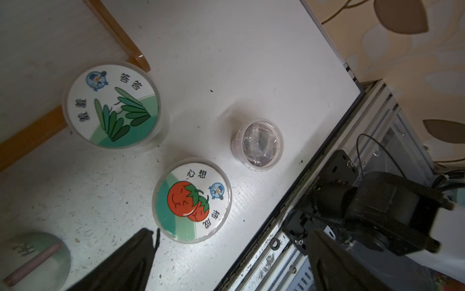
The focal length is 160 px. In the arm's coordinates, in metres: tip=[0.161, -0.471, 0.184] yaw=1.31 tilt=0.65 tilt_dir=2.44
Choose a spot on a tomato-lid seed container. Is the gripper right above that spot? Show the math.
Tomato-lid seed container: at (192, 200)
Where the gripper would land: (208, 204)
Error right in the picture ≈ -0.017 m
Error up in the picture ≈ 0.005 m
Picture right, in the arm's axes = (cos(yaw), sin(yaw)) = (cos(1.31), sin(1.31)) = (0.258, 0.966)
Picture up, in the arm's axes = (-sin(yaw), cos(yaw)) = (-0.966, 0.258)
Move = error right × picture right + error up × picture up = -0.017 × (0.258, 0.966) + 0.005 × (-0.966, 0.258) = (-0.009, -0.015) m
New position = tip + move = (0.161, -0.471) + (-0.009, -0.015) = (0.152, -0.486) m
Distance to move = √((-0.009)² + (-0.015)²) = 0.017 m
Lined up (within 0.02 m)? 0.017 < 0.02, so yes
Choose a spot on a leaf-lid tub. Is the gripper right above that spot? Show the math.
Leaf-lid tub: at (112, 106)
Where the gripper would land: (208, 204)
Error right in the picture ≈ -0.093 m
Error up in the picture ≈ 0.091 m
Picture right, in the arm's axes = (cos(yaw), sin(yaw)) = (cos(1.31), sin(1.31)) = (0.258, 0.966)
Picture up, in the arm's axes = (-sin(yaw), cos(yaw)) = (-0.966, 0.258)
Move = error right × picture right + error up × picture up = -0.093 × (0.258, 0.966) + 0.091 × (-0.966, 0.258) = (-0.112, -0.066) m
New position = tip + move = (0.161, -0.471) + (-0.112, -0.066) = (0.049, -0.537) m
Distance to move = √((-0.112)² + (-0.066)²) = 0.130 m
Lined up (within 0.02 m)? 0.130 ≥ 0.02, so no
